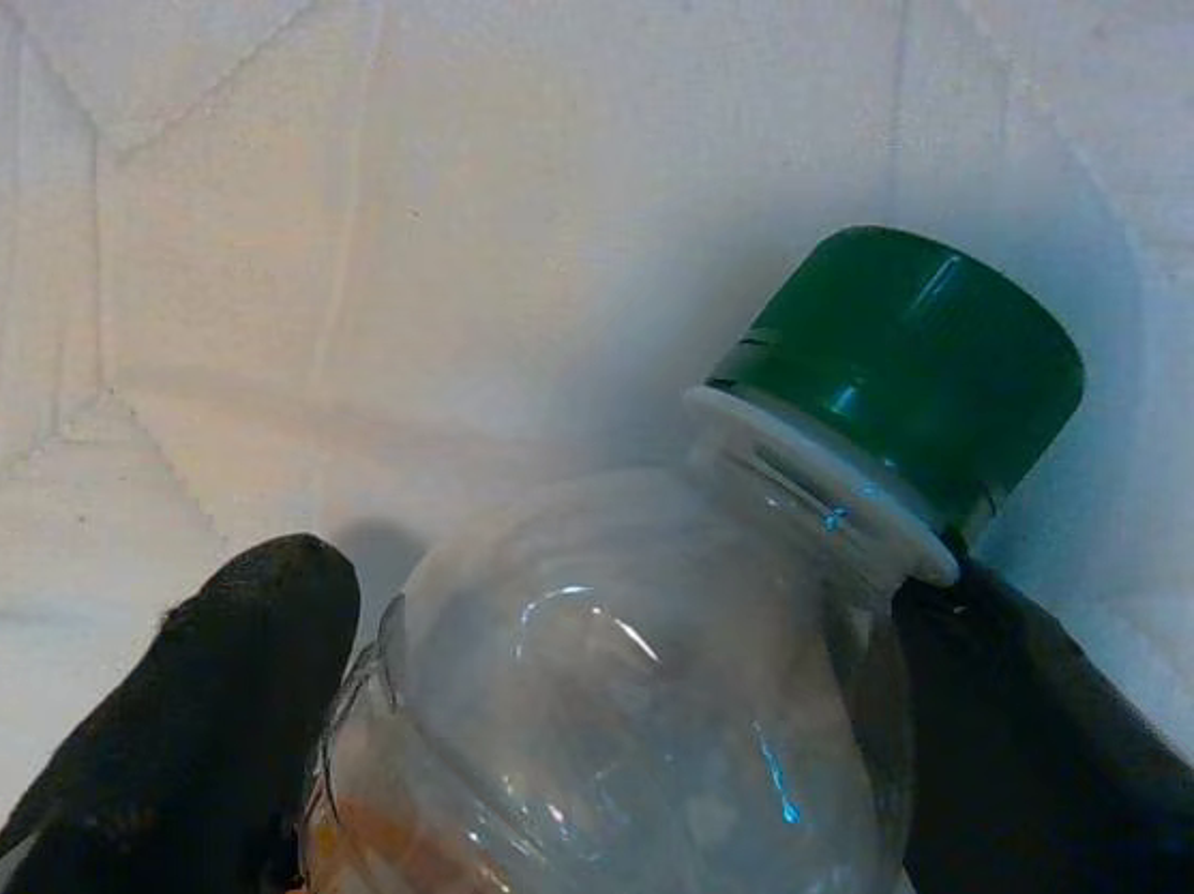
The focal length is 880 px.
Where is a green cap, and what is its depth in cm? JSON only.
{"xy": [897, 341], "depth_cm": 7.7}
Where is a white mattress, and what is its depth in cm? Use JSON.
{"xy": [348, 269], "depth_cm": 12.2}
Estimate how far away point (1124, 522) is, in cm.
9.8
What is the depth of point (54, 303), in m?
0.134
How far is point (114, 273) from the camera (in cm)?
13.2
